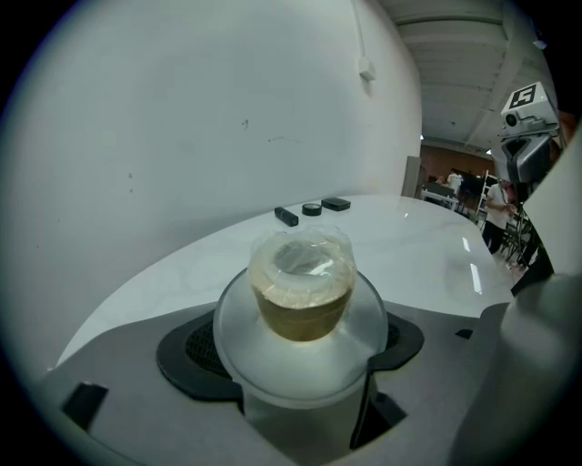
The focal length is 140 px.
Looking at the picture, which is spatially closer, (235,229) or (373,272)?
(373,272)

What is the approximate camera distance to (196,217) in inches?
9.99

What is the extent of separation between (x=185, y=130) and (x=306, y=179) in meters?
0.326

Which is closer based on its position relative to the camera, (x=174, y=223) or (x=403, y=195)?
(x=174, y=223)

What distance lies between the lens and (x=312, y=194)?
433 mm

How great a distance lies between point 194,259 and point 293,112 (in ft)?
1.310

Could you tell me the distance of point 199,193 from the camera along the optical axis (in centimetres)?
24.2

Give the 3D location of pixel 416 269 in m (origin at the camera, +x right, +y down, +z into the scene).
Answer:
(0.179, 0.053, 0.155)

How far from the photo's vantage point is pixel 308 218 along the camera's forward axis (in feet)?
1.018

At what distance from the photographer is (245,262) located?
18.0 cm

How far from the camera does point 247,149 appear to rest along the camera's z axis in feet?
0.877

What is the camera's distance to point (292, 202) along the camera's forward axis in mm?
396

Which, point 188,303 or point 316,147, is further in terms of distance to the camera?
point 316,147

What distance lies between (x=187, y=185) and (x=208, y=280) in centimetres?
19.7

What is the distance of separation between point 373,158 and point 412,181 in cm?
93.6

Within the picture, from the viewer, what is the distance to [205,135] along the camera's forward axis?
0.673 ft

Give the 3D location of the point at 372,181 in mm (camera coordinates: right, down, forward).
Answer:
(436, -282, 667)

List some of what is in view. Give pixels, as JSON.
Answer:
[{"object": "small container", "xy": [302, 289]}]
